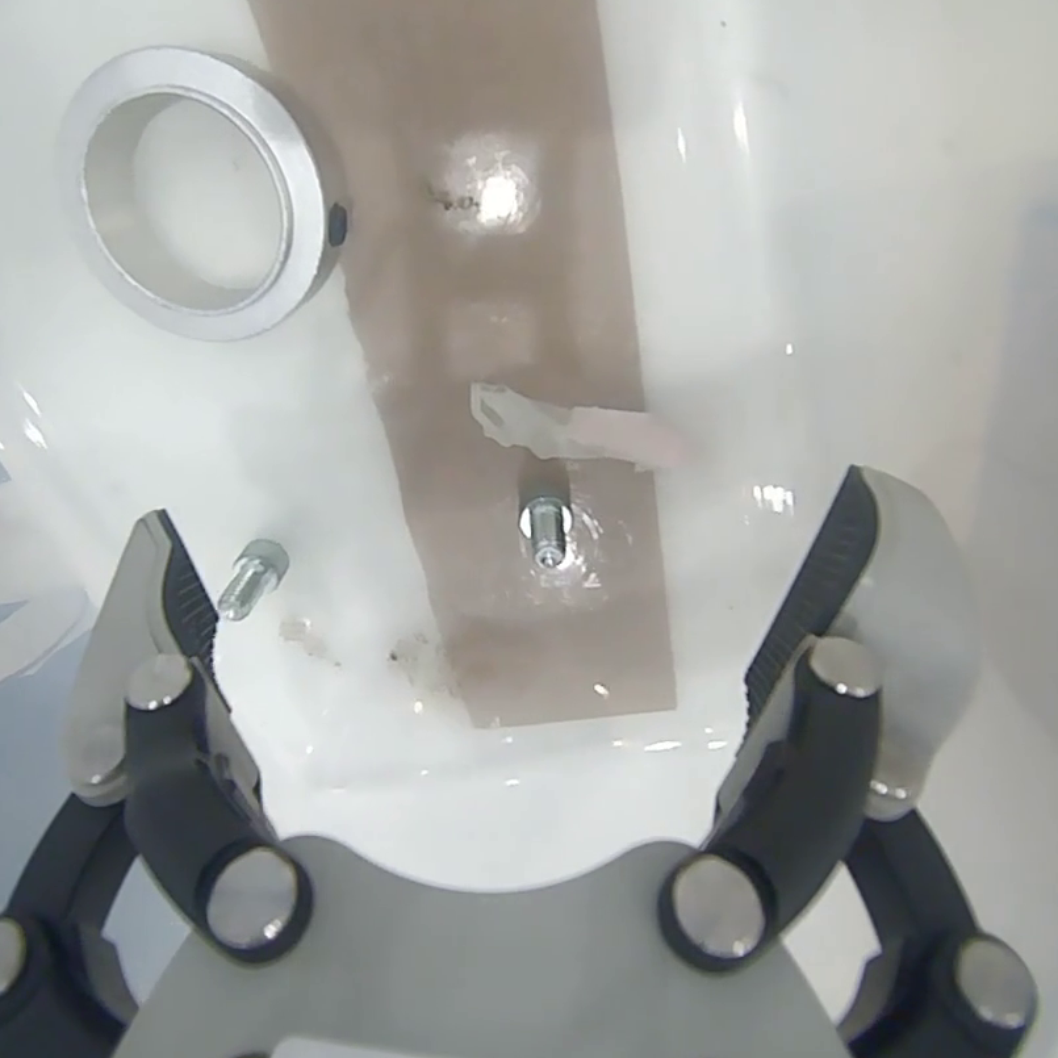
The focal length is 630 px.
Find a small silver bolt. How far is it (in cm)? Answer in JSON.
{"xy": [262, 564], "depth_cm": 15.7}
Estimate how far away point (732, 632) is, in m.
0.17
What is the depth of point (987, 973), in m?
0.06
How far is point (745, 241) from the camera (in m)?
0.12
